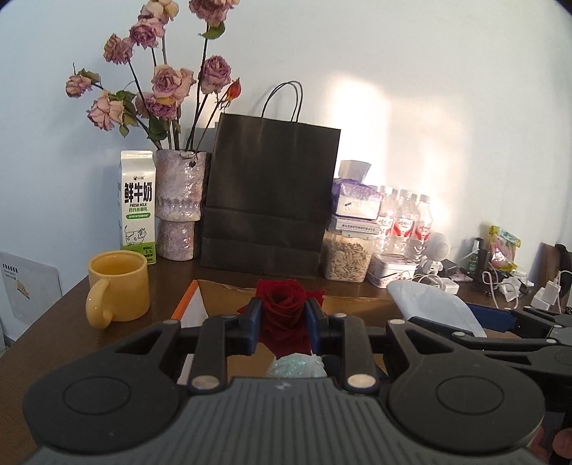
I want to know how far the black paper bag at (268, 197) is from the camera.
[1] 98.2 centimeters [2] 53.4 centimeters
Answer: 2
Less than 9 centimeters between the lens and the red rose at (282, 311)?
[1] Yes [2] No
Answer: 2
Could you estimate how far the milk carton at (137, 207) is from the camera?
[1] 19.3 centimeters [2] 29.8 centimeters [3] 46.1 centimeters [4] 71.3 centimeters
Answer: 3
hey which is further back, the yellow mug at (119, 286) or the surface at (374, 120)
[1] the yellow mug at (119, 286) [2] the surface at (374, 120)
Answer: 2
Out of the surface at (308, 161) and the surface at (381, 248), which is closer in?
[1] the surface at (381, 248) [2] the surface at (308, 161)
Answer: 2
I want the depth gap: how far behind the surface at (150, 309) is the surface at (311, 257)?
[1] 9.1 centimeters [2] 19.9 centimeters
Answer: 2
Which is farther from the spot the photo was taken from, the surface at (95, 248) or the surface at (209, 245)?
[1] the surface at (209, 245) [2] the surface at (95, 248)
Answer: 2
